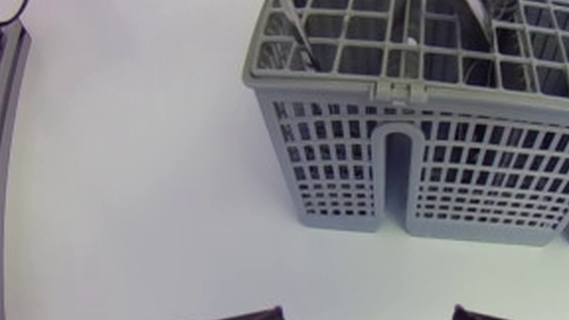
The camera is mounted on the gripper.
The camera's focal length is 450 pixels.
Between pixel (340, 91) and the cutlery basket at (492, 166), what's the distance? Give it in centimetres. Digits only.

7.5

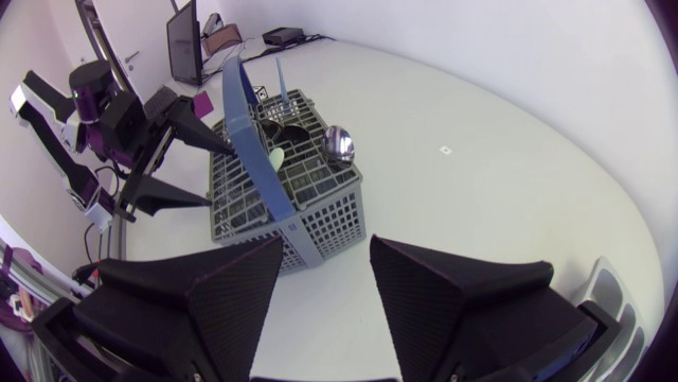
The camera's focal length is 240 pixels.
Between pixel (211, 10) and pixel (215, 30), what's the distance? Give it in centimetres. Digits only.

128.8

